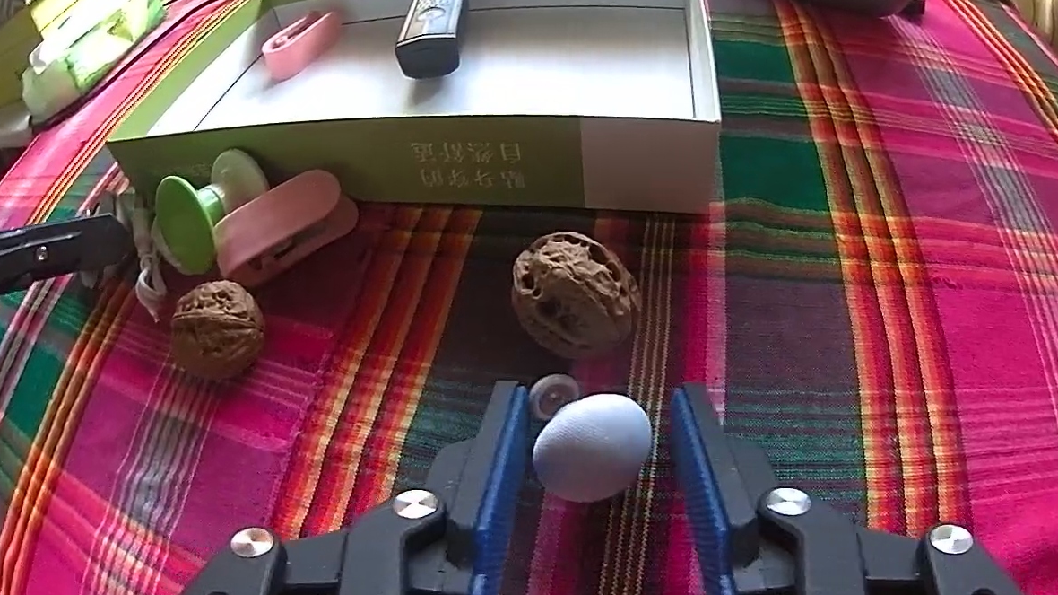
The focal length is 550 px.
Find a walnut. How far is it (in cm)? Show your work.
Location: (576, 299)
Edges: (528, 332), (618, 260)
Size in the image = sqrt((618 - 528)**2 + (332 - 260)**2) = 115 px
Real size ~ 2.7 cm
Depth = focal length * real size / size in the image = 550 * 2.7 / 115 = 12.9 cm
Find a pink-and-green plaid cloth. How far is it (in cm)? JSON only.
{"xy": [934, 286], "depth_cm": 14.6}
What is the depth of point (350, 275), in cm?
15.7
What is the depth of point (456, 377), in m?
0.14
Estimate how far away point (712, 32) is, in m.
0.24
